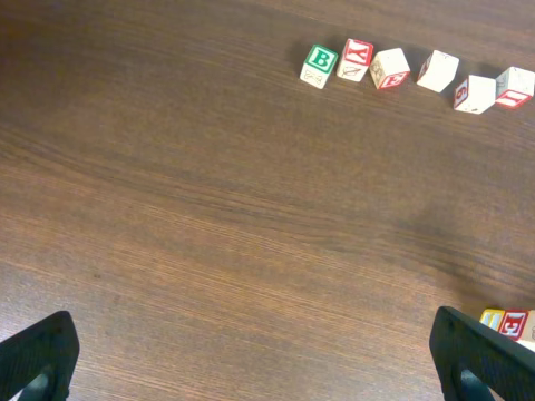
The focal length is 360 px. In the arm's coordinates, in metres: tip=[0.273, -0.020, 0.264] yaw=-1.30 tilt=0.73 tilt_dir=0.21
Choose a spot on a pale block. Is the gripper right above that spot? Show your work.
Pale block: pixel (475, 93)
Where the gripper would land: (241, 308)
Error right in the picture ≈ 0.254 m
Error up in the picture ≈ 0.232 m
Picture right, in the arm's axes = (cos(yaw), sin(yaw)) = (cos(-1.30), sin(-1.30)) = (0.267, -0.964)
Picture up, in the arm's axes = (-sin(yaw), cos(yaw)) = (0.964, 0.267)
Move = error right * picture right + error up * picture up = 0.254 * (0.267, -0.964) + 0.232 * (0.964, 0.267) = (0.291, -0.183) m
Goal = tip + move = (0.273, -0.020) + (0.291, -0.183) = (0.564, -0.203) m
Distance to move = sqrt(0.291^2 + (-0.183)^2) = 0.344 m
Lined up (within 0.02 m)? 0.344 >= 0.02, so no
